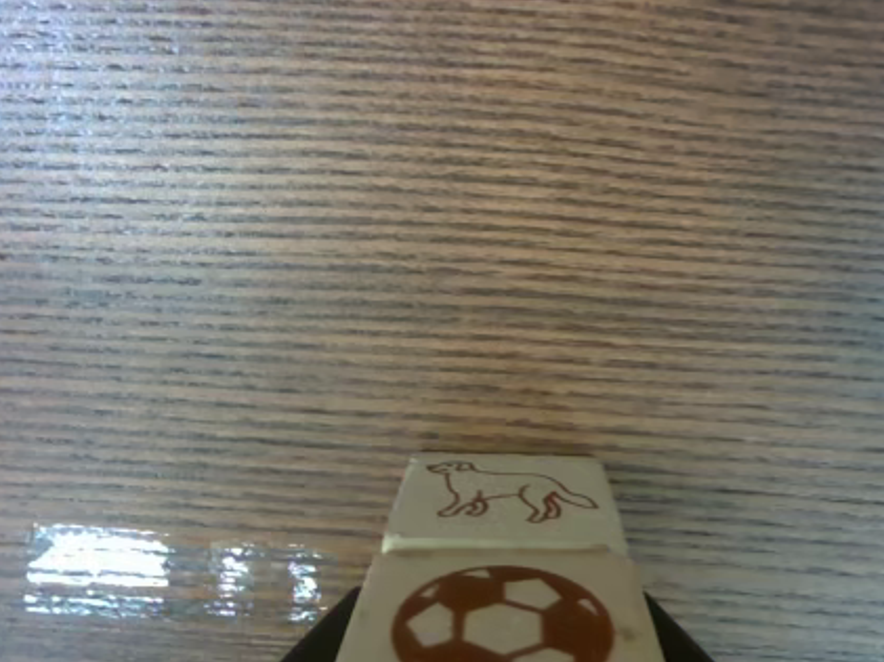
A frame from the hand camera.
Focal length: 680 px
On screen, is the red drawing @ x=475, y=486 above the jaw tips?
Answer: Yes.
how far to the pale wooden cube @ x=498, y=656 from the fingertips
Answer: The fingertips are 2.5 cm from the pale wooden cube @ x=498, y=656.
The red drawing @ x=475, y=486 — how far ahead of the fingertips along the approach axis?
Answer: It's 1.4 cm.
